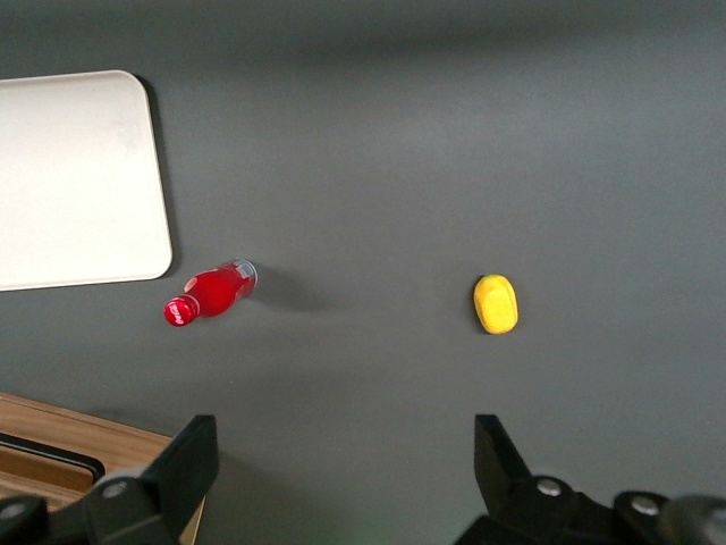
Estimate the distance from the camera to the point at <709, 434>. Use m. Return JSON.
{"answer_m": 0.64}
Find the distance between the point at <243, 92> and the camera. Use m. Return JSON.
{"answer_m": 0.56}
What's the straight distance from the point at <709, 434> over to the point at <193, 112>? Use m. Return JSON.
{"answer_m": 0.86}
What depth would a depth sensor at the camera report for the point at <53, 444>? Use m. Return JSON.
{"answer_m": 0.57}
dist the point at <464, 413> to the point at <53, 444>? Use m. Return JSON.
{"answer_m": 0.55}
How far is it from the point at <243, 92> over to the point at <157, 137>? Use m. Return JSON.
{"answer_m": 0.13}
distance from camera to the point at <111, 99>? Use m. Return JSON.
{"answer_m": 0.56}
Tell me how far into the scene the point at <464, 413> sits, measured from the camera. Use m. Return JSON.
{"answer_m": 0.63}
